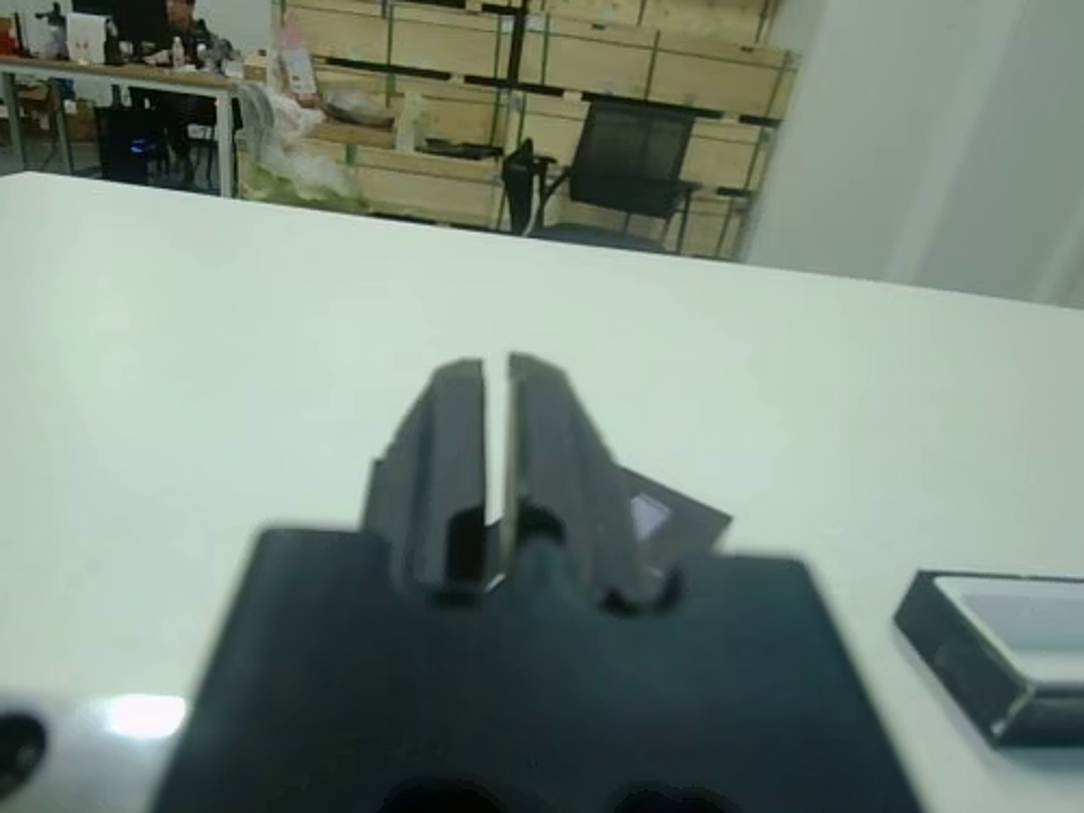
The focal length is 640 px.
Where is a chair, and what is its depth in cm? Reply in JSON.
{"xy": [627, 172], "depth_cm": 214.2}
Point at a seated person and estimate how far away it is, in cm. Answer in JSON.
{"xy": [176, 9], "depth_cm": 322.7}
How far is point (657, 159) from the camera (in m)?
2.097
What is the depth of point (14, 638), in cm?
16.5
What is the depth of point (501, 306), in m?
0.462
